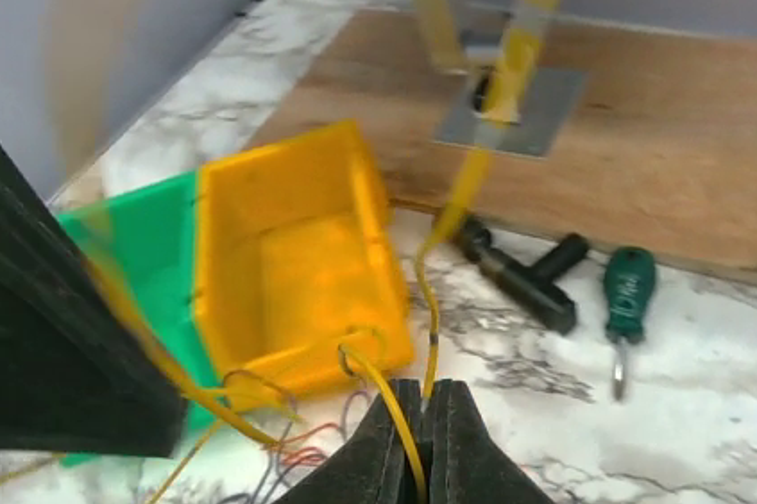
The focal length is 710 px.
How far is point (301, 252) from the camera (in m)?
0.539
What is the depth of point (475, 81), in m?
0.524
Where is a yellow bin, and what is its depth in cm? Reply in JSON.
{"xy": [299, 274], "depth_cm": 52.8}
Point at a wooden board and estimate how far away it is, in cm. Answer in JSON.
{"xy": [673, 161], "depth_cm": 49.3}
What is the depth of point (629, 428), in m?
0.403
